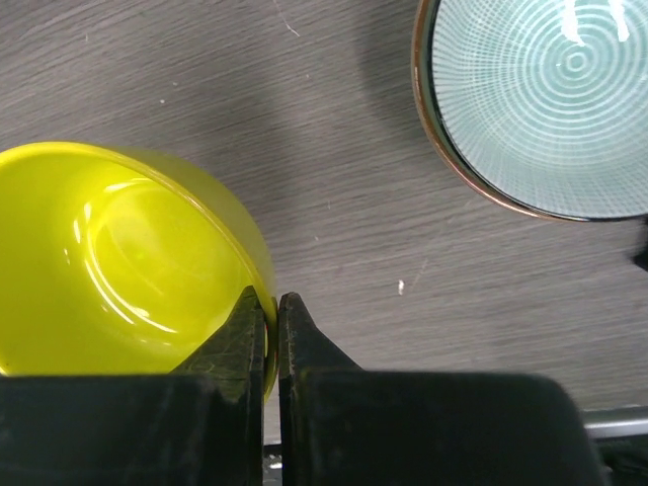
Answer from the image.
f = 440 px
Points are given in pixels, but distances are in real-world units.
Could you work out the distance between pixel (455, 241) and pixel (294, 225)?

Around 9 cm.

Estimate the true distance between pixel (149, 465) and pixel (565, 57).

Around 21 cm.

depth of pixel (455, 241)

Around 24 cm.

